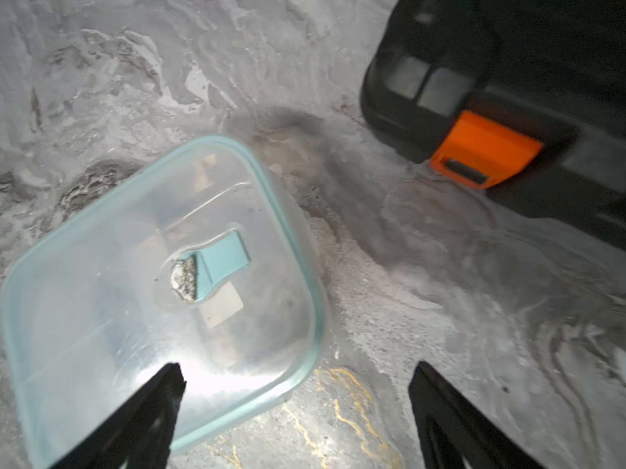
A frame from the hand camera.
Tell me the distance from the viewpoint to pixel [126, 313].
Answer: 14.0 cm
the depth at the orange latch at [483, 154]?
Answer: 13.4 cm
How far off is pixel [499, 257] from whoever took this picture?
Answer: 18.3 cm
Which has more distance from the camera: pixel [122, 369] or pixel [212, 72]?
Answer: Pixel [212, 72]
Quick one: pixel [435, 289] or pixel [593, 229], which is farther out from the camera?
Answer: Pixel [435, 289]
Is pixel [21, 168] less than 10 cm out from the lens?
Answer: No
